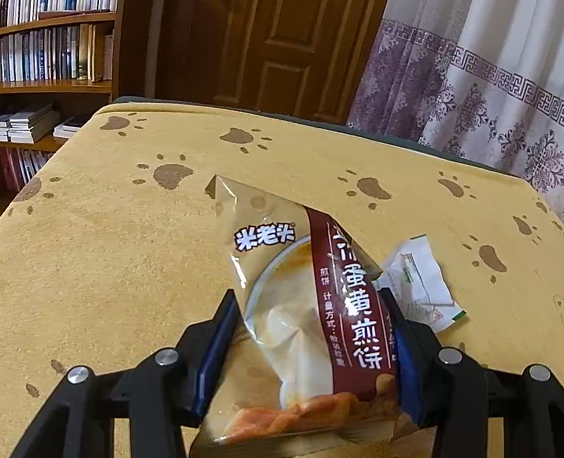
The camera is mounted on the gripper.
- Need the farther of point 271,182 and the yellow cloth @ 81,261 from the camera.
A: point 271,182
B: the yellow cloth @ 81,261
- A
- distance from camera to the pancake bag @ 306,317?
A: 4.3 centimetres
B: 8.9 centimetres
- B
- Find the depth of point 553,289.
A: 10.8 centimetres
B: 17.4 centimetres
C: 28.2 centimetres
- C
- Could you estimate how much farther point 272,70 is from the camera than point 499,174?
A: 64.8 centimetres
B: 29.5 centimetres
C: 142.3 centimetres
- A
